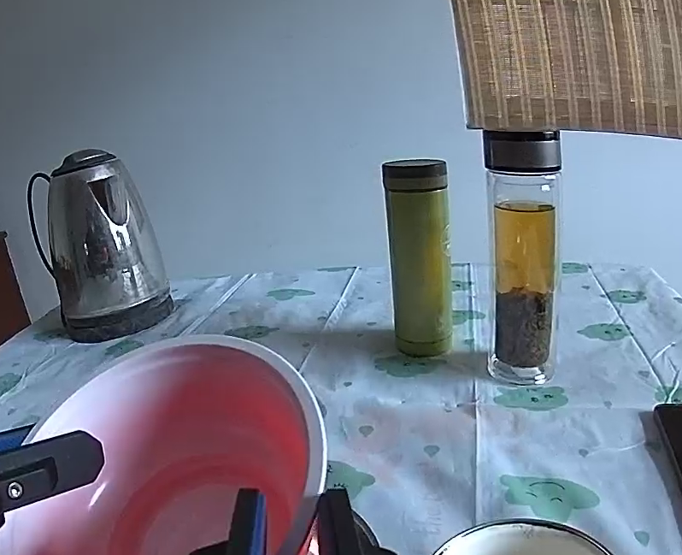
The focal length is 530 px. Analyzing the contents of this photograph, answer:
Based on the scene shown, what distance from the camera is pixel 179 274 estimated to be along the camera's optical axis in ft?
6.98

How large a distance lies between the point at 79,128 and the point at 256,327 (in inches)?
72.43

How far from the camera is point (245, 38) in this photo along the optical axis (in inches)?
68.93

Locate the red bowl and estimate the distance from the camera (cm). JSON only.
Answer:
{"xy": [177, 491], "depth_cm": 17.1}

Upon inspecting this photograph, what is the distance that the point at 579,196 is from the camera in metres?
1.72

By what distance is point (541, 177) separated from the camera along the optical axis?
39.5cm

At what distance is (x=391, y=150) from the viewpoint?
5.920 ft

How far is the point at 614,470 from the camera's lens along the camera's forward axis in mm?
324

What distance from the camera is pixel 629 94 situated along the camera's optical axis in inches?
62.11

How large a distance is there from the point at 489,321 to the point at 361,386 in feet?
0.63

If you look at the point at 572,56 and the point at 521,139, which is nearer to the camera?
the point at 521,139

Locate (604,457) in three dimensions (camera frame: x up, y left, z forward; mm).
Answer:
(-124, -200, 338)

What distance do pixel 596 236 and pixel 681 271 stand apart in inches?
15.13

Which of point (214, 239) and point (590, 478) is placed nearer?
point (590, 478)

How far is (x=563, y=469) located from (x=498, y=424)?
7.0 cm

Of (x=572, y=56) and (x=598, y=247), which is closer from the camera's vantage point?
(x=572, y=56)

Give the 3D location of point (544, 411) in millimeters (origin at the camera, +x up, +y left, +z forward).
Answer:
(-105, -171, 403)

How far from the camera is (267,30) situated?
5.660 ft
